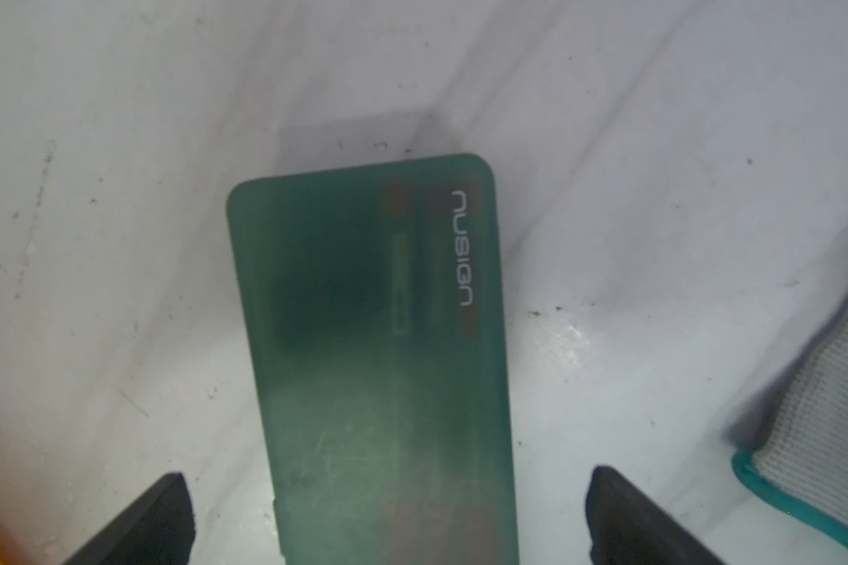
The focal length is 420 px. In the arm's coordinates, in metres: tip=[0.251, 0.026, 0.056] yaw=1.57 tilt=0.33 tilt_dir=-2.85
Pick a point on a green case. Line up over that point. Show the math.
Green case: at (376, 343)
Where the gripper would land: (392, 442)
Offset right in the image: about -0.005 m
Offset up in the image: about 0.027 m
Image right, in the arm's axes = (cos(yaw), sin(yaw)) = (cos(1.57), sin(1.57)) = (0.001, 1.000)
Image up, in the arm's axes = (-sin(yaw), cos(yaw)) = (-1.000, 0.001)
Move = offset right * image right + offset up * image up = -0.005 * (0.001, 1.000) + 0.027 * (-1.000, 0.001) = (-0.027, -0.005) m
New position = tip + move = (0.251, 0.026) + (-0.027, -0.005) = (0.224, 0.021) m
Length of the move = sqrt((-0.027)^2 + (-0.005)^2) = 0.027 m
Already lined up (within 0.02 m)? 0.027 >= 0.02, so no
